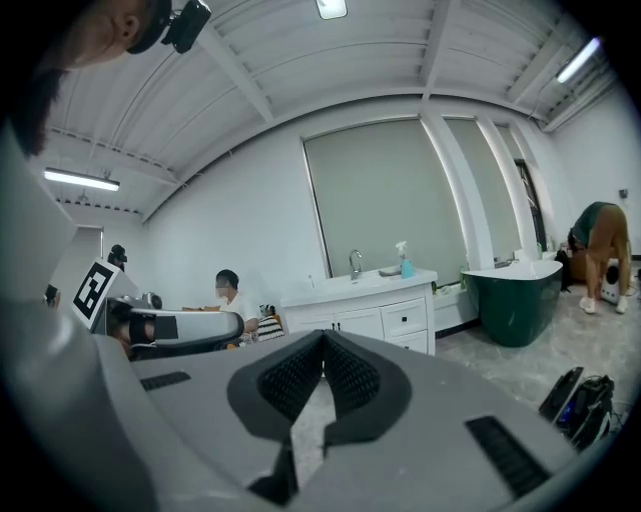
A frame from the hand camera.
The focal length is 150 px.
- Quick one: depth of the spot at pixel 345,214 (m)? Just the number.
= 1.58
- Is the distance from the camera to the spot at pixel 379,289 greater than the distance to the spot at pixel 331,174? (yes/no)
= no
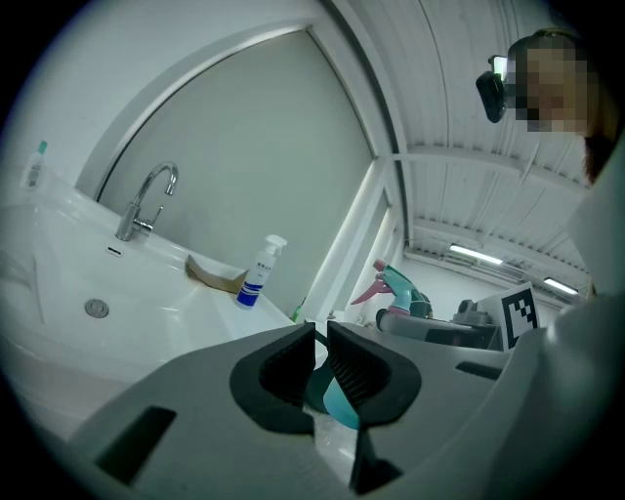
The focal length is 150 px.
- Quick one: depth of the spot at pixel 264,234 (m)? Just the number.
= 0.90
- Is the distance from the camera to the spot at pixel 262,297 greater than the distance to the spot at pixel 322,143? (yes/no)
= no
